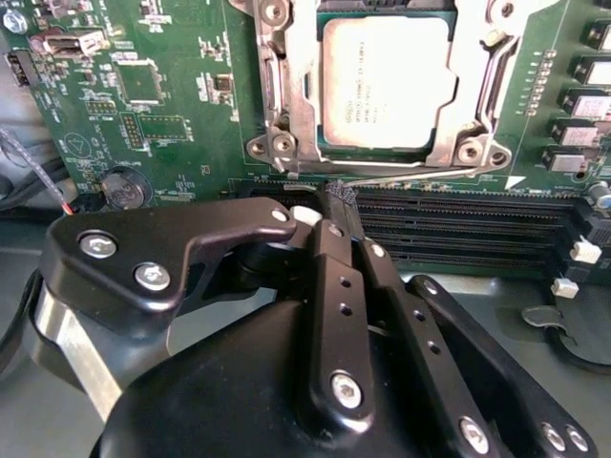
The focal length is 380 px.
> Please tell me the depth of the cpu cover at column 473, row 86 as seen from the camera.
A. 6.0 cm B. 12.4 cm
B
> At what distance from the camera does the point at column 173, row 378 appear?
A. 4.2 cm B. 6.1 cm
B
> Determine whether the point at column 298, row 233 or the point at column 26, row 370 is closer to the camera.
A. the point at column 298, row 233 B. the point at column 26, row 370
A
> From the camera, how far is the point at column 36, row 148?
A. 6.3 cm B. 19.6 cm C. 13.4 cm D. 9.2 cm
B
> the depth at the point at column 40, row 81?
A. 8.3 cm B. 15.2 cm C. 4.6 cm
B
> What distance is the point at column 419, row 94 from the camera at?
A. 22.5 cm B. 7.1 cm C. 40.0 cm D. 12.7 cm
D
